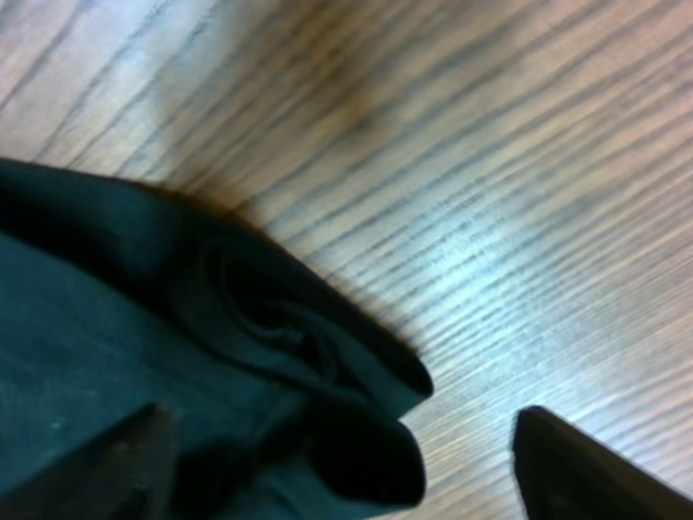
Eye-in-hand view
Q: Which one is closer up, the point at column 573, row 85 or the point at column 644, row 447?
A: Should be the point at column 573, row 85.
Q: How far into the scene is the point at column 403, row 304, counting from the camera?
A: That's 16.2 centimeters.
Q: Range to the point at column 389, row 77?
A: Maybe 12.3 centimeters.
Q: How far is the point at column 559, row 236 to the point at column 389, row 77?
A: Roughly 7.7 centimeters in a straight line.
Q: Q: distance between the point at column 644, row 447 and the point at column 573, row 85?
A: About 17.9 centimeters.
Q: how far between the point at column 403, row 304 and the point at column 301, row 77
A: About 8.1 centimeters apart.
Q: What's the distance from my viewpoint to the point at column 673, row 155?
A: About 14.1 centimeters from the camera.
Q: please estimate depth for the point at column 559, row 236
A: About 15.3 centimeters from the camera.
